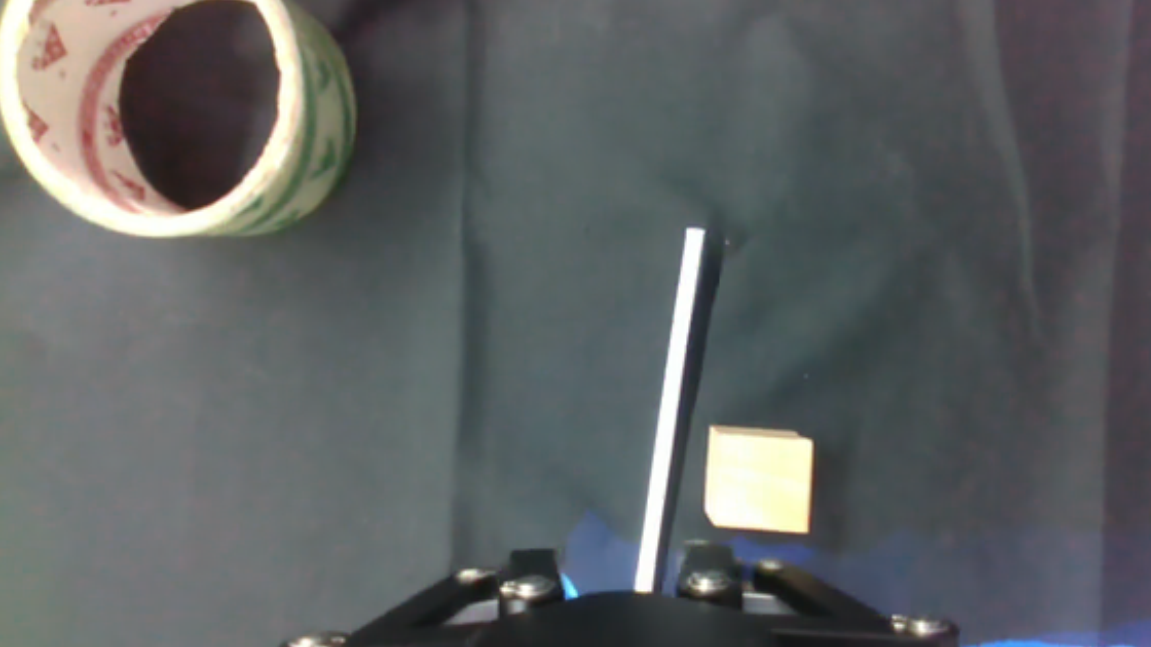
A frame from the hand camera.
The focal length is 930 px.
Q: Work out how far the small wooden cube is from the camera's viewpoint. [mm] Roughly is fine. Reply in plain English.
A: Somewhere near 295 millimeters.
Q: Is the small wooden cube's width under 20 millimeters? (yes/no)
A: no
